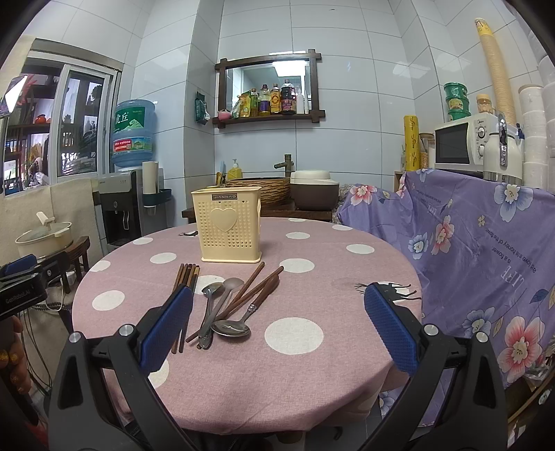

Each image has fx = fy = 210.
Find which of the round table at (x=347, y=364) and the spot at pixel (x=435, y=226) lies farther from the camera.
the spot at pixel (x=435, y=226)
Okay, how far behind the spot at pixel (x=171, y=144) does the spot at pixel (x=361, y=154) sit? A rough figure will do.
241 millimetres
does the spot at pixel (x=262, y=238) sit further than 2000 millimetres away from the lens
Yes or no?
no
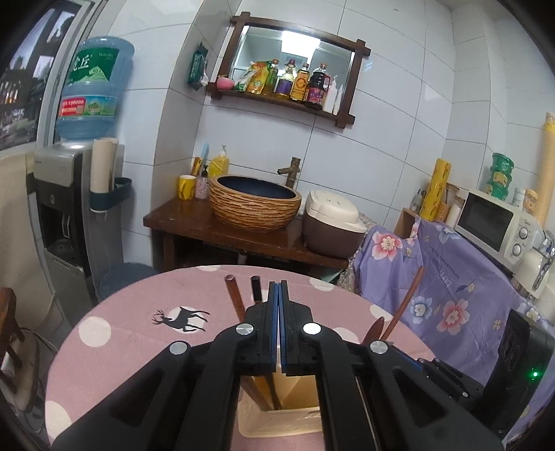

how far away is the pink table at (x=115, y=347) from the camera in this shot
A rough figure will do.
237 millimetres
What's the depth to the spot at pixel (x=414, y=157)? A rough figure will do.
1063 millimetres
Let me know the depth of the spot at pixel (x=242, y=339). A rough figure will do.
76 millimetres
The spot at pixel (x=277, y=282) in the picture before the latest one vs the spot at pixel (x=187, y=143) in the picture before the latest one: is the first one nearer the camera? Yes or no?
yes
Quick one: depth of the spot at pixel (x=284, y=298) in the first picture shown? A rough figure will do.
320 millimetres
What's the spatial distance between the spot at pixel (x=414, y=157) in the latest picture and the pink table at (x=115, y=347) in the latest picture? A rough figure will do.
1538 millimetres
